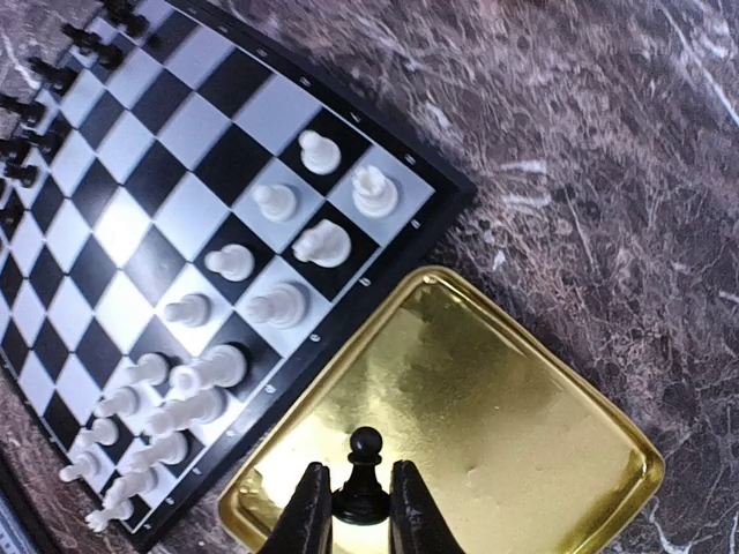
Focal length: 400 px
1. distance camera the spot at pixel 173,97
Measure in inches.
7.0
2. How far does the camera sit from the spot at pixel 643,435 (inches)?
5.7
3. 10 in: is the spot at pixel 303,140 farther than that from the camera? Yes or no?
No
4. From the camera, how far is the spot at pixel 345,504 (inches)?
3.1
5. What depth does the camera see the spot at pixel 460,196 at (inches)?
6.3
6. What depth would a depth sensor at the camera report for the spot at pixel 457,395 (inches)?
6.7
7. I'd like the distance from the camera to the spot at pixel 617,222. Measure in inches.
6.4
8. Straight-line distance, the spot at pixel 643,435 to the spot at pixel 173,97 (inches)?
11.5
